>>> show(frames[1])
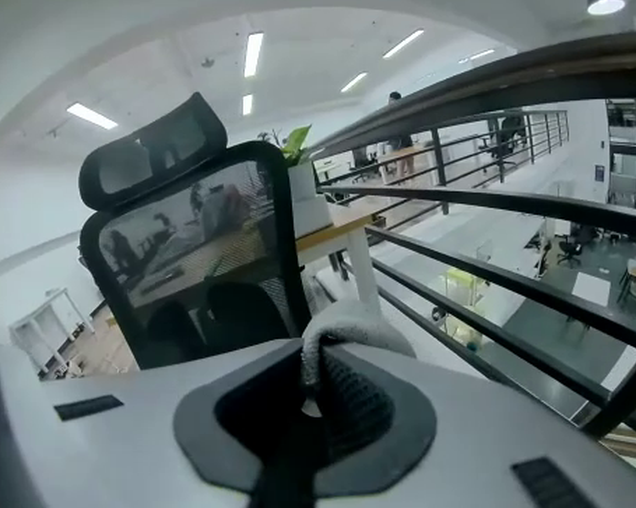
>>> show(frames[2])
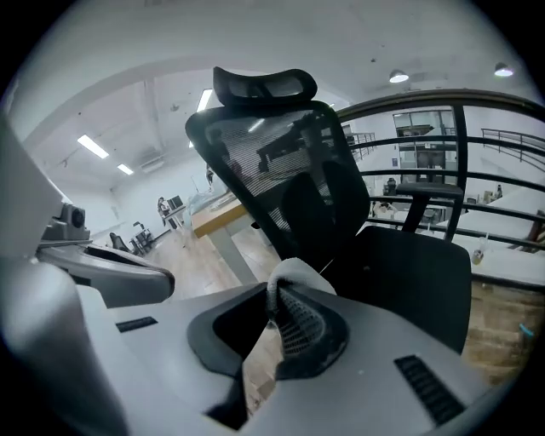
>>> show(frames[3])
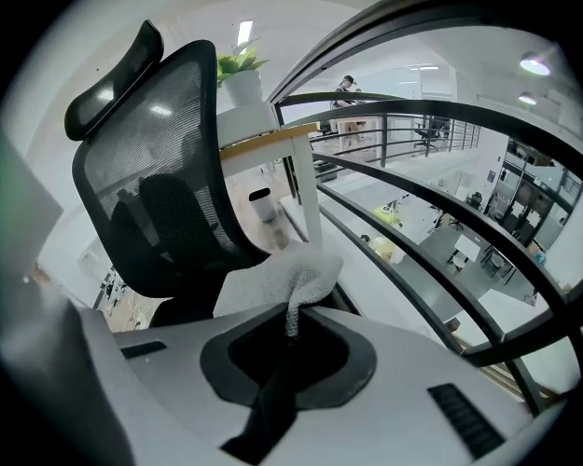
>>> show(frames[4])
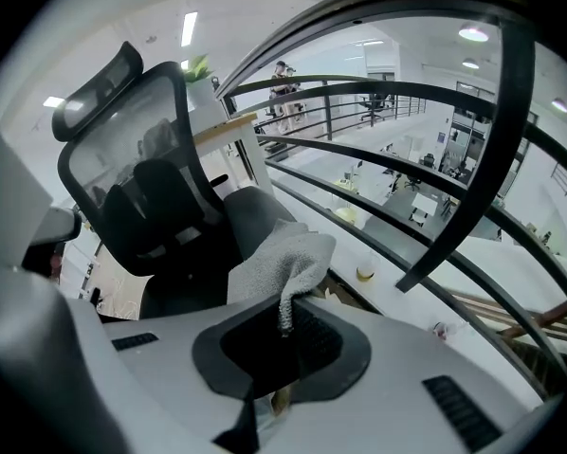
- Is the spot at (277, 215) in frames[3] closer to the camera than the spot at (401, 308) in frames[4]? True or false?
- false
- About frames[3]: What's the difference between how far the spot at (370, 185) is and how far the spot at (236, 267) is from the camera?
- 0.995 m
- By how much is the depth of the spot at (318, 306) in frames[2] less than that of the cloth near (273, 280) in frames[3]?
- 0.065 m
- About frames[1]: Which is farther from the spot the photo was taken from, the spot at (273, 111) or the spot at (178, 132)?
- the spot at (273, 111)
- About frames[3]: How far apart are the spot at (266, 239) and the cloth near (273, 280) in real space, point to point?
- 1.126 m
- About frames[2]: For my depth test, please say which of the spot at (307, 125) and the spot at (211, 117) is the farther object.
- the spot at (307, 125)
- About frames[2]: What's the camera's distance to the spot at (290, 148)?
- 0.315 m
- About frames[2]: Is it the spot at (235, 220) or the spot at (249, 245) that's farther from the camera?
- the spot at (249, 245)
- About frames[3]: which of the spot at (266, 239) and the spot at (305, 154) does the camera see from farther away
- the spot at (266, 239)
